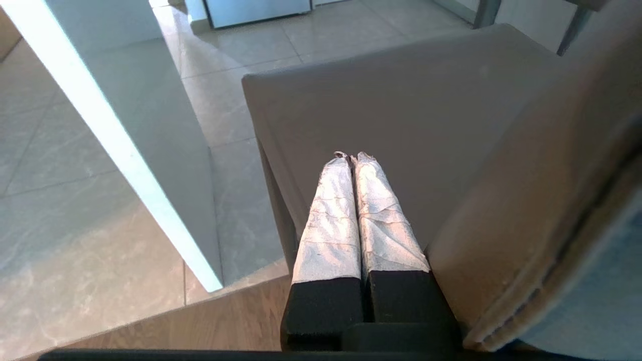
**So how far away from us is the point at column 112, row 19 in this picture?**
20.7 inches

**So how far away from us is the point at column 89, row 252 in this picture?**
37.3 inches

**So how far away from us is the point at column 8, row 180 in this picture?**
46.7 inches

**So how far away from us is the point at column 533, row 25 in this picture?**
56.2 inches

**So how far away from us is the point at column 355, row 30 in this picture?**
76.4 inches

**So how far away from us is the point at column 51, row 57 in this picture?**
15.0 inches

